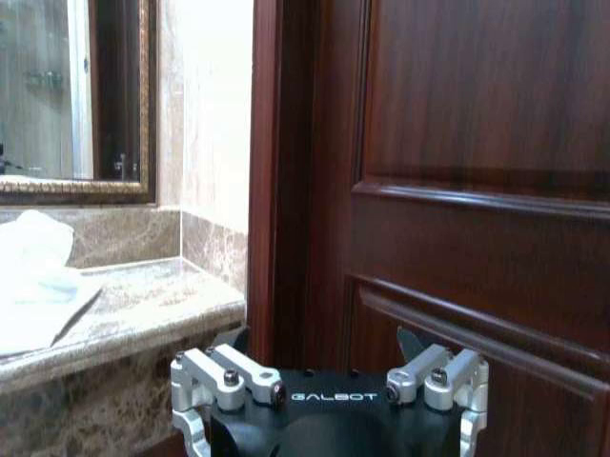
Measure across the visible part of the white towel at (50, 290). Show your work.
Actual size: about 23.4 cm
Opposite edges: (50, 217), (50, 346)
Apparent size = 346 - 217 = 129 px
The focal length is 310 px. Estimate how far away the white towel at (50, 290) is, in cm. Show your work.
Depth = focal length * actual size / apparent size = 310 * 23.4 / 129 = 56.2 cm
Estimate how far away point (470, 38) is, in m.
0.47
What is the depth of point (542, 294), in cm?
41.0
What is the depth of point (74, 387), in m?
0.52
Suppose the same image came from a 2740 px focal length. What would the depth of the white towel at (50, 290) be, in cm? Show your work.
Depth = focal length * actual size / apparent size = 2740 * 23.4 / 129 = 497.0 cm
